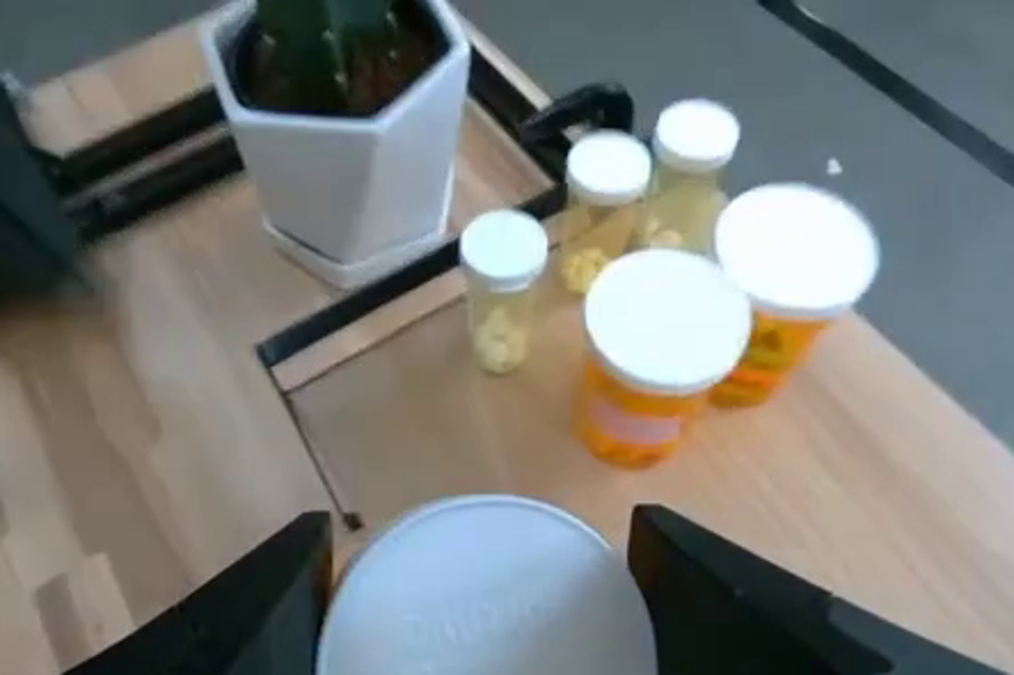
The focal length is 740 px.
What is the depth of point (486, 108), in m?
0.540
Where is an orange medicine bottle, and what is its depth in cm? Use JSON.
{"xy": [669, 316], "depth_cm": 20.4}
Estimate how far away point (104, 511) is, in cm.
42.2
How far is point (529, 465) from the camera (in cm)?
25.6
